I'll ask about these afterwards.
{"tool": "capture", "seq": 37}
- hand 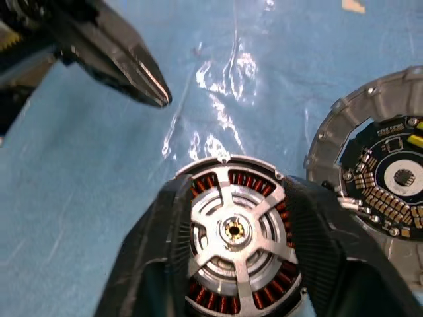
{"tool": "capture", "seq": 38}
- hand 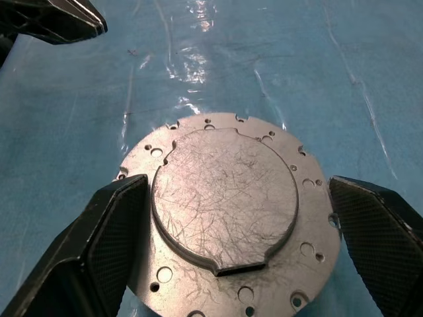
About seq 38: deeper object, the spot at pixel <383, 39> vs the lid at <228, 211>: spot at pixel <383, 39>
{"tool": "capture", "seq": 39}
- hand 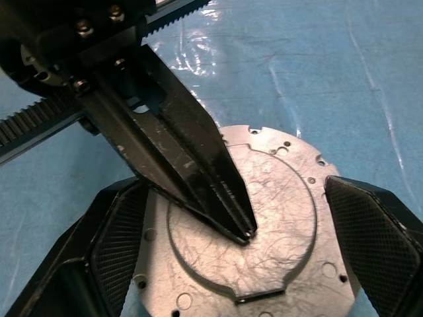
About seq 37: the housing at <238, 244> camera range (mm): 129
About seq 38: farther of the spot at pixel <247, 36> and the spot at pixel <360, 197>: spot at pixel <247, 36>
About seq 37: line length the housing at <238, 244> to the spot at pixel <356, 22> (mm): 287
